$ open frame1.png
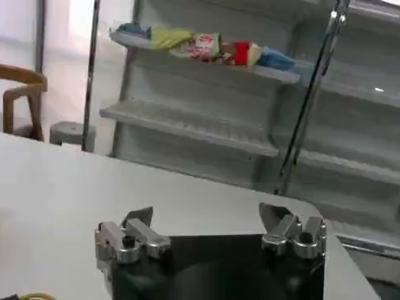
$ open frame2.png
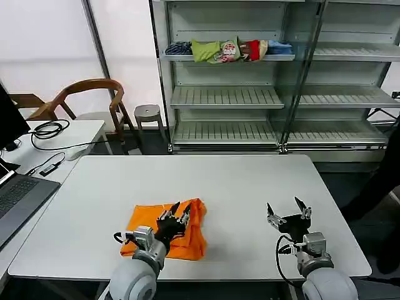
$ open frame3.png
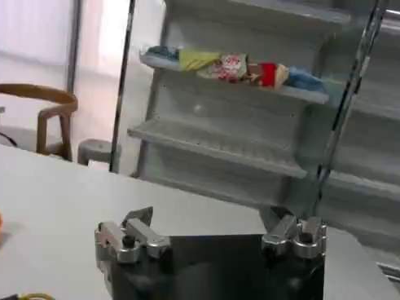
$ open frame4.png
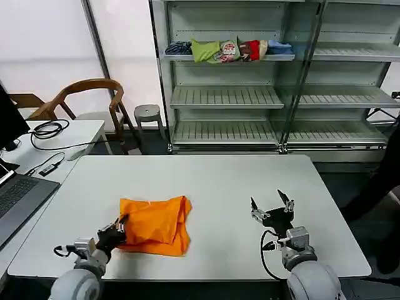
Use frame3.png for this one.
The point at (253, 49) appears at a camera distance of 1.53 m.
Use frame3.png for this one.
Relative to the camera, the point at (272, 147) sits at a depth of 1.62 m.
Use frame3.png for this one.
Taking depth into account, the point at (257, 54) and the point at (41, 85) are 1.61 m apart.
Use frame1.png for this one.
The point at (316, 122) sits 1.32 m from the camera.
